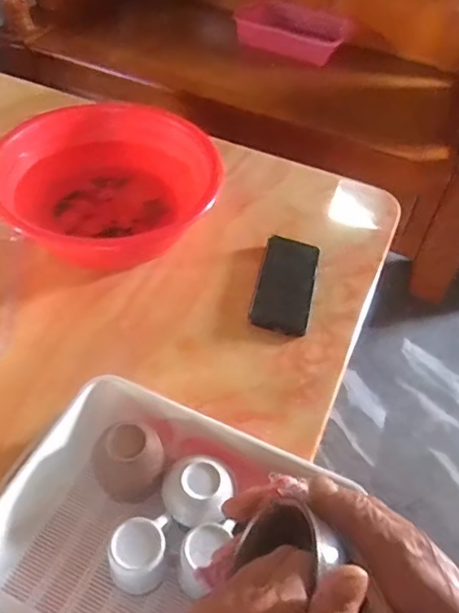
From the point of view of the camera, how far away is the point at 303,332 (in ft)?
2.44

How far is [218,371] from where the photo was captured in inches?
27.29

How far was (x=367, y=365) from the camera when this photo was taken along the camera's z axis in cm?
141.9

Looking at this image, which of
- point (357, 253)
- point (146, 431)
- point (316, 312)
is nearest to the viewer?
point (146, 431)

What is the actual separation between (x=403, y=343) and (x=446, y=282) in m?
0.28

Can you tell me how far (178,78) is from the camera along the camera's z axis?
1.69 m

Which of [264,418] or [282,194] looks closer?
[264,418]

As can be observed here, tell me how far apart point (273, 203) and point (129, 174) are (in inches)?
8.64

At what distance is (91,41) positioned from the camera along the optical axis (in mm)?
1646

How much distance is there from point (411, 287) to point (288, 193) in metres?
0.87

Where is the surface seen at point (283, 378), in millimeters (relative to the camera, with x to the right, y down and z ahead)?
(62, 83, 687)

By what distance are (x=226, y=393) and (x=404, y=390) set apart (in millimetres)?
822

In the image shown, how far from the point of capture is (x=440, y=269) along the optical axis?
166.5 cm

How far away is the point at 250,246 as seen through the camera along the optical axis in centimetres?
85.0

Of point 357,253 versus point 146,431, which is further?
point 357,253

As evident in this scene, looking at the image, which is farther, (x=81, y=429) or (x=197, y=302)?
(x=197, y=302)

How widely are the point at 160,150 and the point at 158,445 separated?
452mm

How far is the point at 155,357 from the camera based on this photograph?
27.45 inches

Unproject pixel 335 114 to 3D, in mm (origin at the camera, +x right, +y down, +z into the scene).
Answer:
(291, -527, 1632)

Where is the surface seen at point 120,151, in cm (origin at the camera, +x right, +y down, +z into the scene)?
(-15.4, -21.9, 84.0)

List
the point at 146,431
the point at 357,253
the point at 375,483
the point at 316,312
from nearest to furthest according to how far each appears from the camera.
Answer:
the point at 146,431 < the point at 316,312 < the point at 357,253 < the point at 375,483

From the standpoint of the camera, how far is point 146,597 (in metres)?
0.52

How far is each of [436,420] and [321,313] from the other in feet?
2.36
